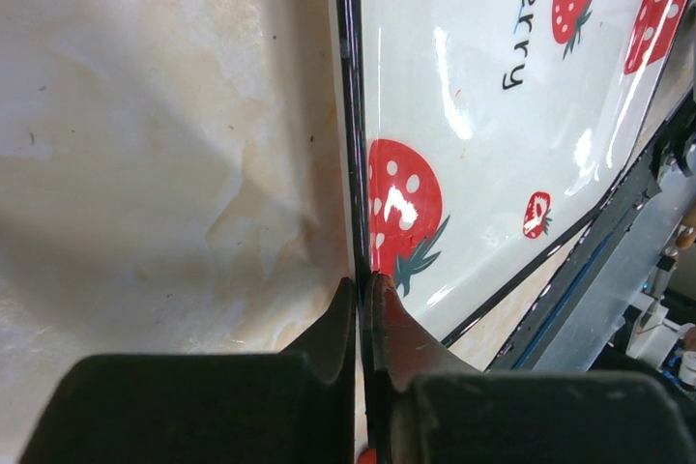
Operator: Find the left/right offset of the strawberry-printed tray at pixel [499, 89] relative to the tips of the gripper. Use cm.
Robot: right by 5.3
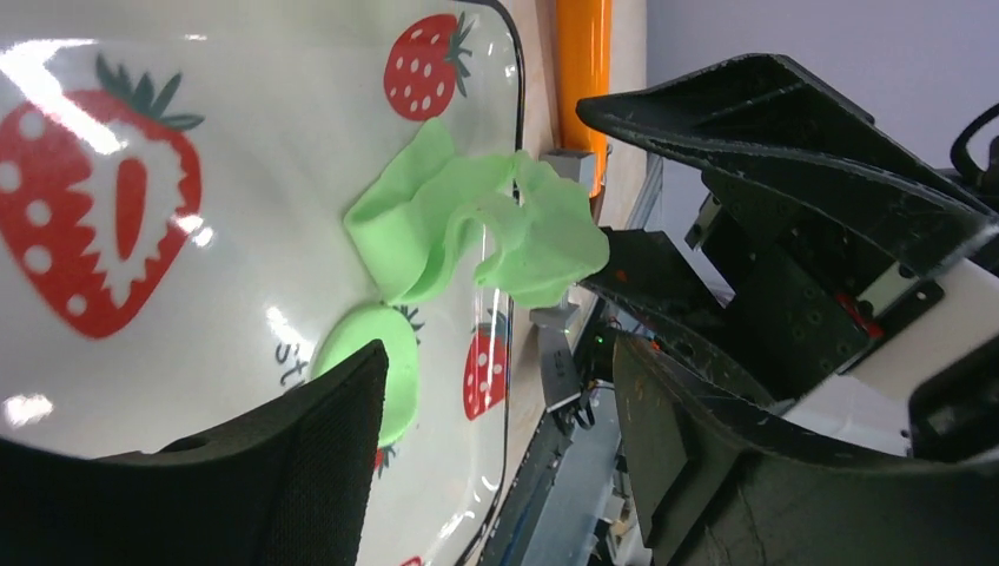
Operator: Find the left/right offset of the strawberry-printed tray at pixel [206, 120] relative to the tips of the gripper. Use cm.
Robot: left by 8.5
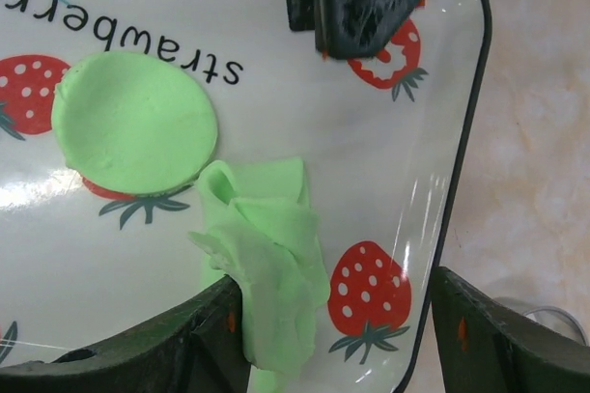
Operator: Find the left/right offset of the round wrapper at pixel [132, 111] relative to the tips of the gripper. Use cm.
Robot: left by 9.3
